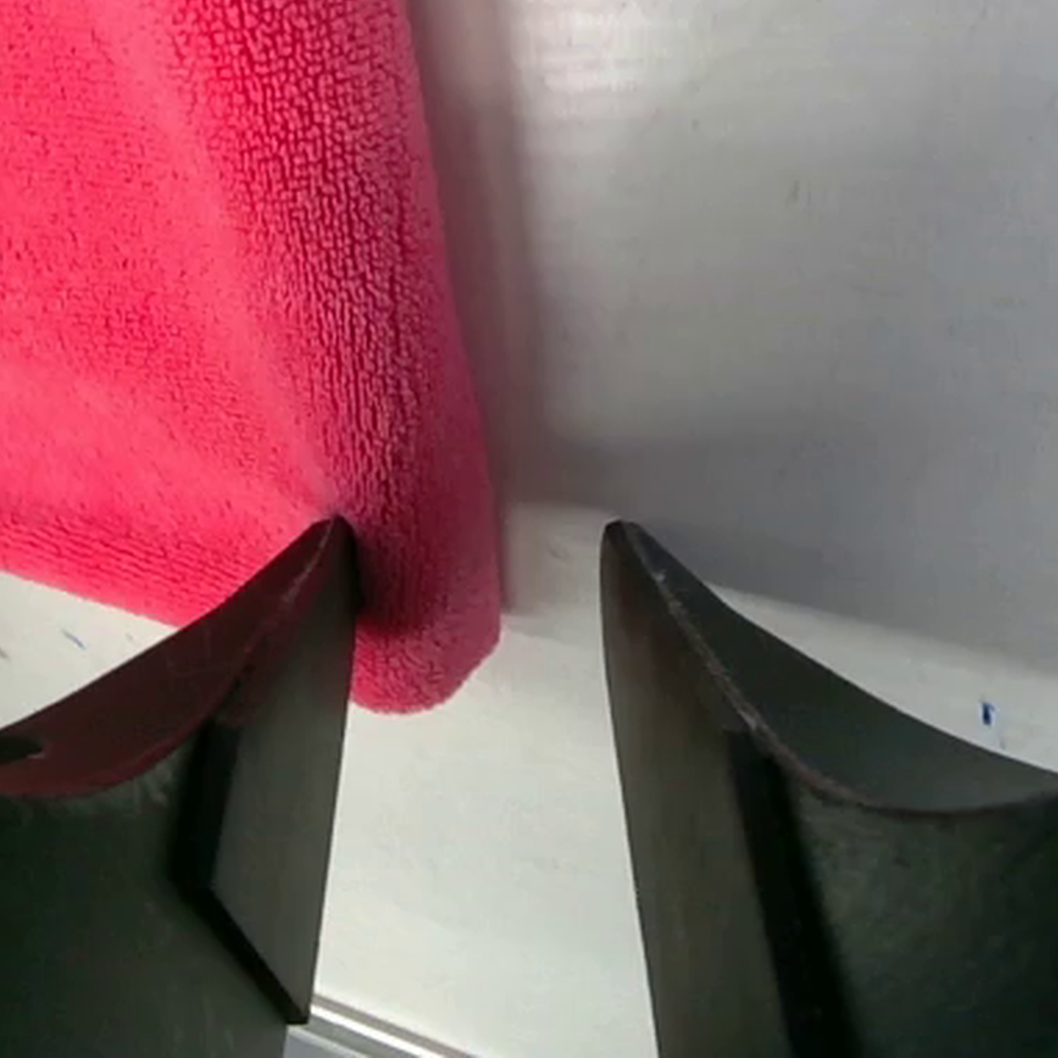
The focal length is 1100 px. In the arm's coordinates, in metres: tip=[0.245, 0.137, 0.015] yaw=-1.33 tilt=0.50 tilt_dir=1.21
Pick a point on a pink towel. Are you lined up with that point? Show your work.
Pink towel: at (12, 237)
Where the gripper would land: (478, 540)
Offset right in the picture: about -0.075 m
Offset up in the picture: about 0.030 m
Picture right, in the arm's axes = (cos(yaw), sin(yaw)) = (cos(-1.33), sin(-1.33)) = (0.238, -0.971)
Picture up, in the arm's axes = (-sin(yaw), cos(yaw)) = (0.971, 0.238)
Move = offset right * picture right + offset up * picture up = -0.075 * (0.238, -0.971) + 0.030 * (0.971, 0.238) = (0.011, 0.080) m
Target = tip + move = (0.245, 0.137) + (0.011, 0.080) = (0.256, 0.217) m
Distance to move = sqrt(0.011^2 + 0.080^2) = 0.081 m
Lined up (within 0.02 m)? 0.081 >= 0.02, so no
